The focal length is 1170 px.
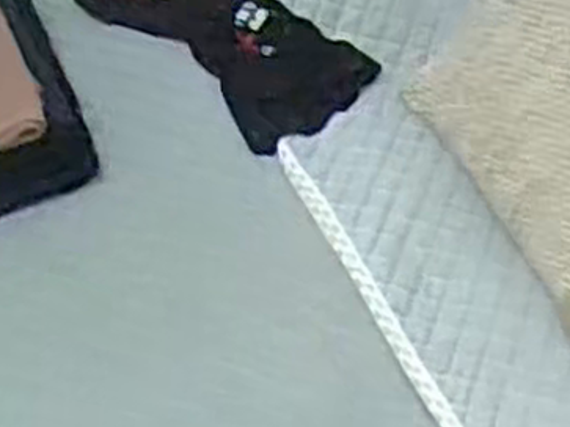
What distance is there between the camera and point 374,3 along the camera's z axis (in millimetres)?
1129

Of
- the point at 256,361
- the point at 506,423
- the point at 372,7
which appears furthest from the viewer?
the point at 372,7

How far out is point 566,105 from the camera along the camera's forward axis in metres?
0.885

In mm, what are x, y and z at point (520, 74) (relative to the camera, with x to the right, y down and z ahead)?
(188, -112, 938)

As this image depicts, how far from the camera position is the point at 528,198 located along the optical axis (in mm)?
899

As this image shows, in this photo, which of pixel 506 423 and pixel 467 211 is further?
pixel 467 211

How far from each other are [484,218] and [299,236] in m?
0.154

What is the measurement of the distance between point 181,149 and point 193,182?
3.9cm

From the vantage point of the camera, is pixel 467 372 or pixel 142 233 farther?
pixel 142 233

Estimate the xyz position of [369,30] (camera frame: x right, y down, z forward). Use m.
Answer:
(0.080, -0.171, 1.114)

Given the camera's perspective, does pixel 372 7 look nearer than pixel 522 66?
No

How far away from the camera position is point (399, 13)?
1116mm

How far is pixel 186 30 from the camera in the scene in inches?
44.16

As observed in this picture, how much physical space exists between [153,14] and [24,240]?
27.4 centimetres

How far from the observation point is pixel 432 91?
1.045 meters

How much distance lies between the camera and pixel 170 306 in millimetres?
951

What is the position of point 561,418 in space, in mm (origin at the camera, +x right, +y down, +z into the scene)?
(198, 146, 820)

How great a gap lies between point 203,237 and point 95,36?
25.2 cm

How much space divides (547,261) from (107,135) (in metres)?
0.400

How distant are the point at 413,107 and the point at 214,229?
0.715 ft

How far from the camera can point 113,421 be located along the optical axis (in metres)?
0.893

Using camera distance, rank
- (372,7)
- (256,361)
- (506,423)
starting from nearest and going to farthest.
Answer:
(506,423), (256,361), (372,7)

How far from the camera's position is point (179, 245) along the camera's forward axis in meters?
0.972
